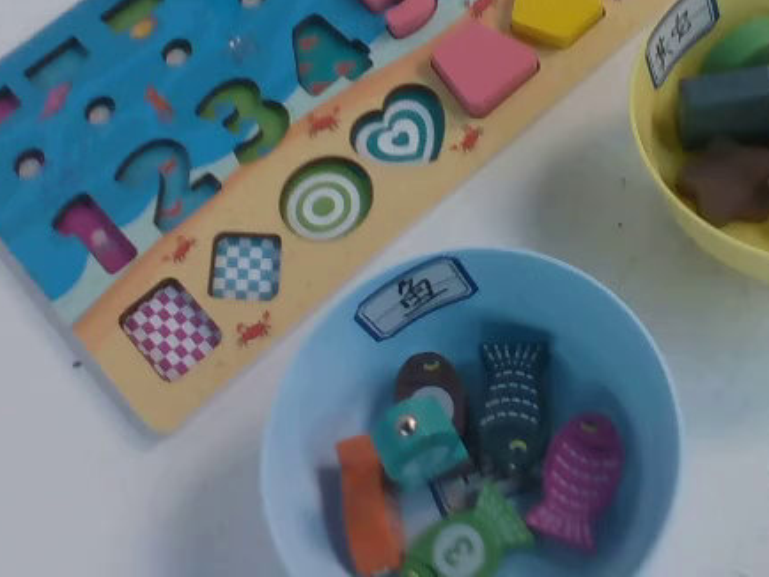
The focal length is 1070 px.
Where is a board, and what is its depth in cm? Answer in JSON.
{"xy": [208, 144], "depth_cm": 41.1}
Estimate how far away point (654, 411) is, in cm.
30.5
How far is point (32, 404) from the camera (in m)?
0.370
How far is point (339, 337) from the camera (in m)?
0.332
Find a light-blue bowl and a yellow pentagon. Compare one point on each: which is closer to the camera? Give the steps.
Light-blue bowl: pixel (605, 369), depth ≈ 32.8 cm
Yellow pentagon: pixel (559, 6), depth ≈ 40.7 cm
Depths: 32.8 < 40.7
Closer to the camera: light-blue bowl
